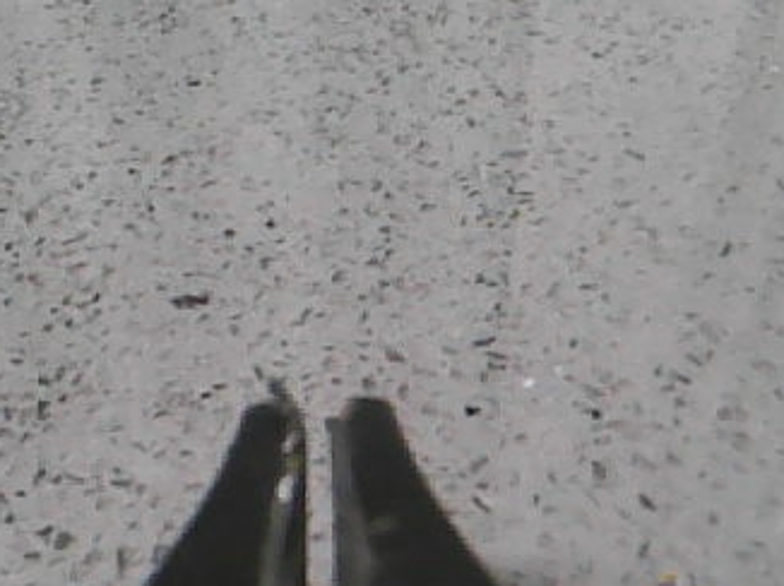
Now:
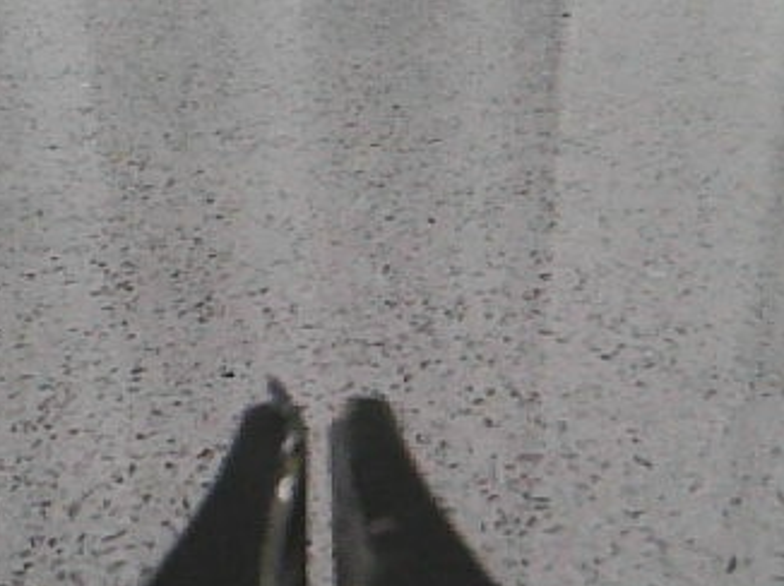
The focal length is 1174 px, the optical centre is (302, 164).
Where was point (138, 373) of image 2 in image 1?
[97, 84]
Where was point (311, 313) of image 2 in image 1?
[282, 21]
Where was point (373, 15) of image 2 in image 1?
out of view
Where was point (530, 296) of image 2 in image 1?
out of view
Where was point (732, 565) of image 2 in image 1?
[724, 250]
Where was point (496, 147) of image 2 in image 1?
out of view
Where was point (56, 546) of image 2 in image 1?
[12, 250]
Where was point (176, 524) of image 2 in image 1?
[139, 227]
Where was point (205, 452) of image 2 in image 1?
[169, 158]
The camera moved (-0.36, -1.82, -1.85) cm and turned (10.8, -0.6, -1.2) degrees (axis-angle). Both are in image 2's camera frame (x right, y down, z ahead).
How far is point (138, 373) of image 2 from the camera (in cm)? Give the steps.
In image 1: (97, 84)
Lens distortion: small
Corrected for the turn = (97, 84) rotated by (-10.8, 0.6, 1.2) degrees = (108, 302)
Disparity in y = 302 - 373 = -71 px
Pixels from centre = 302 - 164 = 138 px
Depth = (focal length * move down - pixels from centre * move ahead) / disparity = (1174 * (-1.82) - 138 * (-1.85)) / (-71) = (-2136.68 - (-255.3)) / (-71) = -1881.38 / (-71) = 26.5 cm
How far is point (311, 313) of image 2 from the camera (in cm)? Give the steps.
In image 1: (282, 21)
Lens distortion: small
Corrected for the turn = (282, 21) rotated by (-10.8, 0.6, 1.2) degrees = (295, 243)
Disparity in y = 243 - 313 = -70 px
Pixels from centre = 243 - 164 = 79 px
Depth = (focal length * move down - pixels from centre * move ahead) / disparity = (1174 * (-1.82) - 79 * (-1.85)) / (-70) = (-2136.68 - (-146.15)) / (-70) = -1990.53 / (-70) = 28.4 cm
